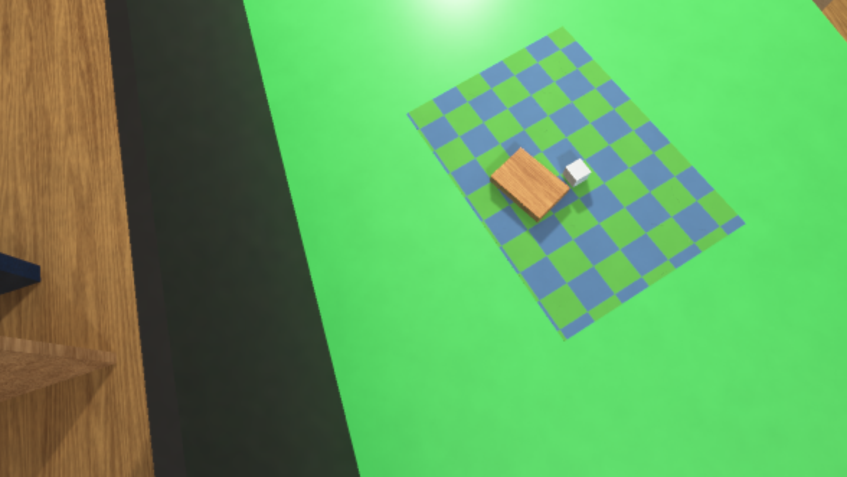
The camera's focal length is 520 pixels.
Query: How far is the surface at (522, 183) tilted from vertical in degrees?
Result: 90
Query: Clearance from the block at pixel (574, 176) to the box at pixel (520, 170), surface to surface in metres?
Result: 0.014
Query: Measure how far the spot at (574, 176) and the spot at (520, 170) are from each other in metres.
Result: 0.092
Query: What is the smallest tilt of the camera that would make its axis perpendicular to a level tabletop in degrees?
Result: 17
